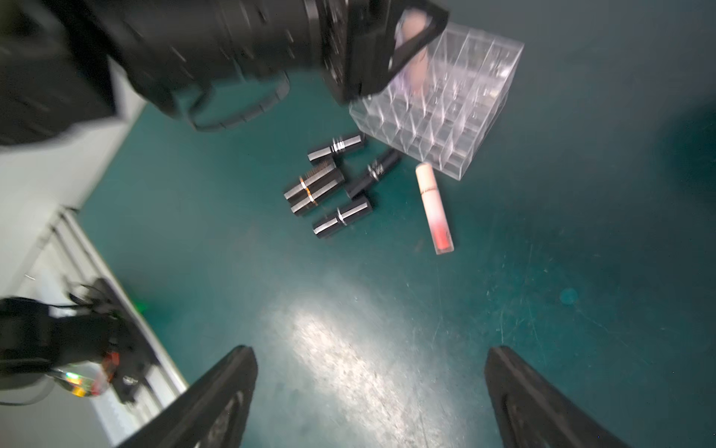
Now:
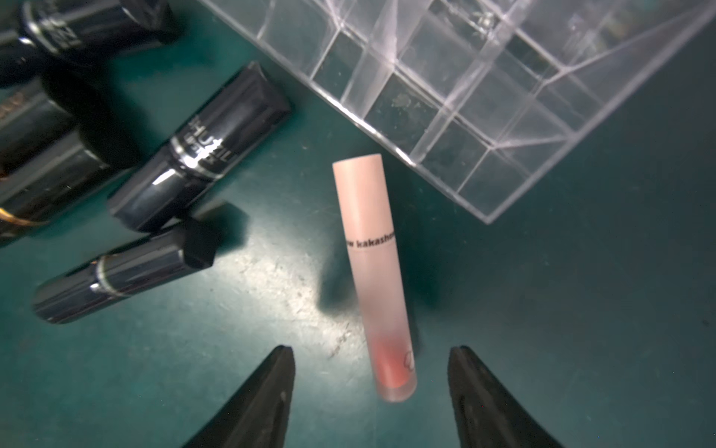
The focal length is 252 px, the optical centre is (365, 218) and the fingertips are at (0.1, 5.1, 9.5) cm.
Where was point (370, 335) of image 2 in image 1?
[431, 223]
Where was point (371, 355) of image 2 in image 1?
[432, 227]
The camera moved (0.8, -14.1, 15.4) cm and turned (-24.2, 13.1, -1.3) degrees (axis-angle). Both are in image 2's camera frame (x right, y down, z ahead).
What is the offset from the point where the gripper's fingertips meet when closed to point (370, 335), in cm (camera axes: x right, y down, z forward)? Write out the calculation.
In image 1: (431, 223)
Lens distortion: small
Without the rotation = (431, 223) rotated by (24.2, -13.1, 1.3) degrees = (375, 113)
Disparity in y = 113 − 335 = -222 px
Pixels from centre = 113 − 218 = -105 px
Depth = (focal length × move down − pixels from centre × move ahead) / disparity = (252 × (-14.1) − (-105) × 15.4) / (-222) = (-3553.2 − (-1617)) / (-222) = -1936.2 / (-222) = 8.7 cm
Right of the camera ≈ 0.2 cm
Down from the camera ≈ 3.8 cm
Offset = (right, down, depth) − fingertips = (0.2, 3.8, 8.7) − (0.1, 5.1, 9.5) = (0.1, -1.3, -0.8) cm
If I closed now, would that point be between the fingertips? maybe
